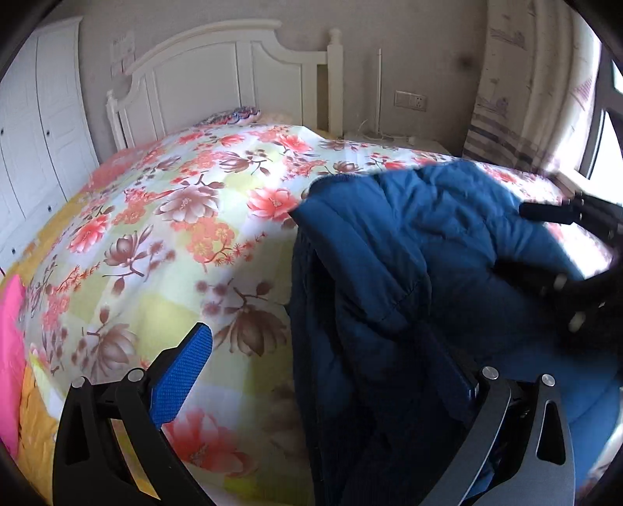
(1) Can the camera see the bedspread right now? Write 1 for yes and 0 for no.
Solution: 1
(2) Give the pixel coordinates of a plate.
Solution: I can't find the plate in this picture.
